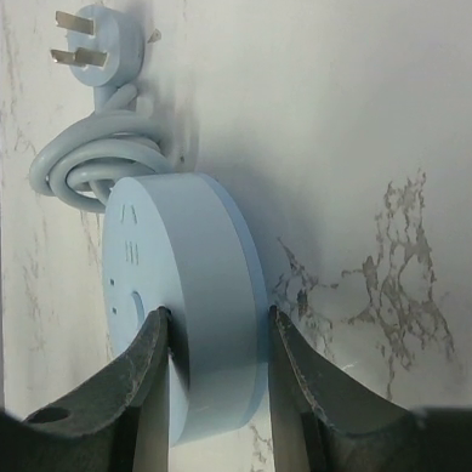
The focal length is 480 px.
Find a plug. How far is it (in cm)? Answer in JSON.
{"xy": [104, 38], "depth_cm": 22.8}
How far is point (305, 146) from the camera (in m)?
0.154
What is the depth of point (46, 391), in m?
0.395
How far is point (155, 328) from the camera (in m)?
0.128
